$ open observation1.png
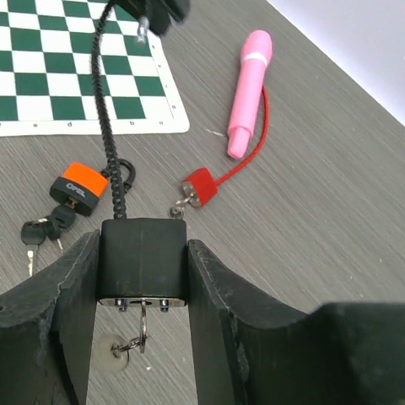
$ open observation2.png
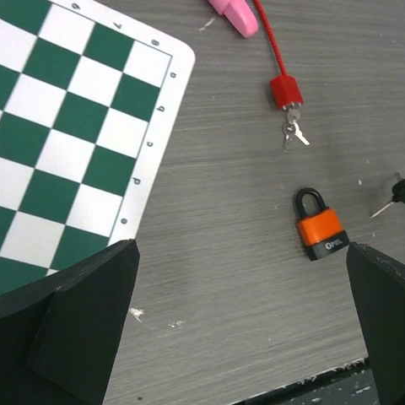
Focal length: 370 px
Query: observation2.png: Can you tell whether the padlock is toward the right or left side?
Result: right
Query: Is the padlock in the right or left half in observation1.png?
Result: left
